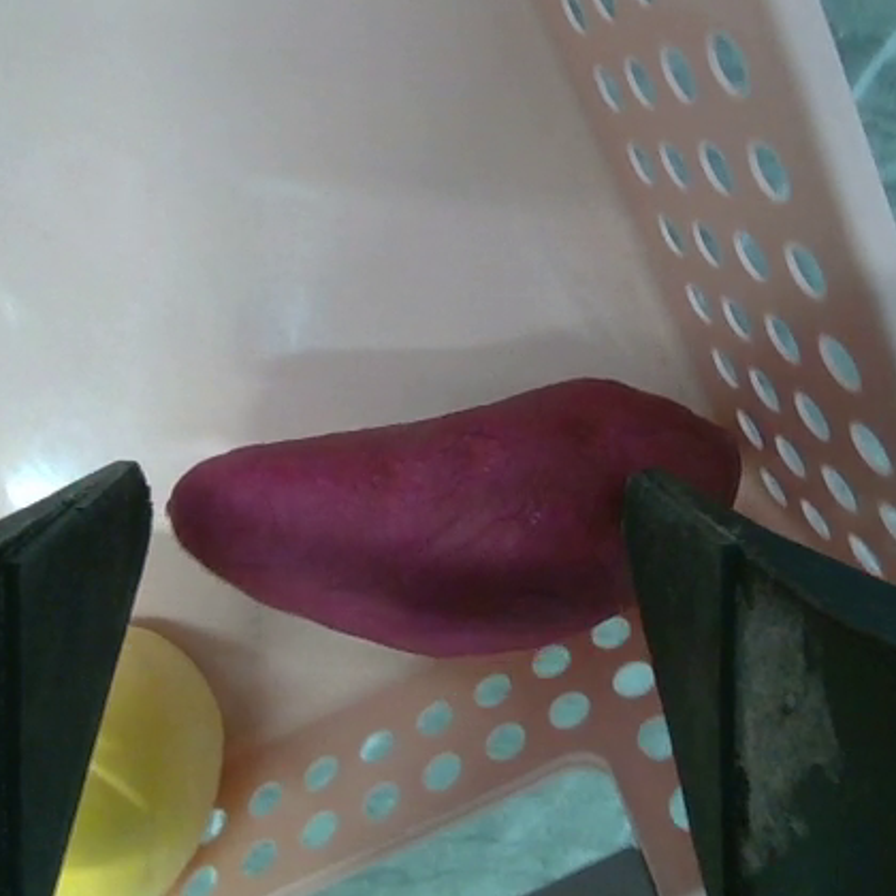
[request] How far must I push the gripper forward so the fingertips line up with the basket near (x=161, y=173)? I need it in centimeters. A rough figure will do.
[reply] The remaining forward travel before the fingers are even with the basket near (x=161, y=173) is 6 centimeters.
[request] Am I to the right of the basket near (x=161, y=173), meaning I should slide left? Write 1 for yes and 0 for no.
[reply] 1
